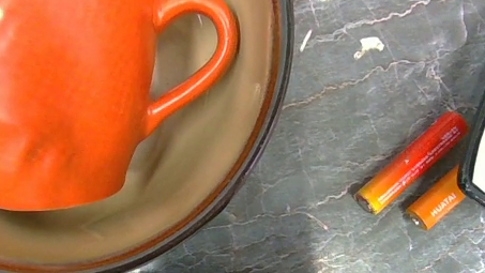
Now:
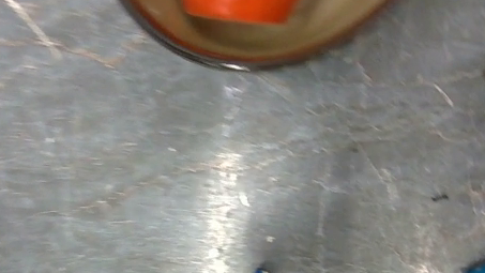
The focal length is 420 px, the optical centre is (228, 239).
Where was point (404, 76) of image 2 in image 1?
[271, 208]
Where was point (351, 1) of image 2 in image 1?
[191, 160]
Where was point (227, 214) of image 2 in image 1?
out of view
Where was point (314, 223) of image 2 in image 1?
out of view
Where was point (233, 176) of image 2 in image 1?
out of view
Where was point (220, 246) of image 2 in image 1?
out of view
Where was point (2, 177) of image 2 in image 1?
out of view
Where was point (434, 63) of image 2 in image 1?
[298, 190]
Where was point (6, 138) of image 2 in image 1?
out of view
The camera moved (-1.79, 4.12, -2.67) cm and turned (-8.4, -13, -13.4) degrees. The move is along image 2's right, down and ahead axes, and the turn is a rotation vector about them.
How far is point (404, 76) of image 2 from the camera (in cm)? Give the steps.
Match in image 1: (271, 208)
Lens distortion: small
With the camera's turn undone = (271, 208) rotated by (8.4, 13, 13.4) degrees = (387, 165)
Disparity in y = 165 - 76 = 89 px
Pixels from centre = 165 - 239 = -74 px
Depth = (focal length × move down - pixels from centre × move ahead) / disparity = (420 × 4.12 - (-74) × (-2.67)) / 89 = (1730.4 - 197.58) / 89 = 1532.82 / 89 = 17.2 cm
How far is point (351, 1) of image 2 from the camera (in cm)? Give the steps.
Match in image 1: (191, 160)
Lens distortion: small
With the camera's turn undone = (191, 160) rotated by (8.4, 13, 13.4) degrees = (314, 98)
Disparity in y = 98 - 1 = 97 px
Pixels from centre = 98 - 239 = -141 px
Depth = (focal length × move down - pixels from centre × move ahead) / disparity = (420 × 4.12 - (-141) × (-2.67)) / 97 = (1730.4 - 376.47) / 97 = 1353.93 / 97 = 14.0 cm
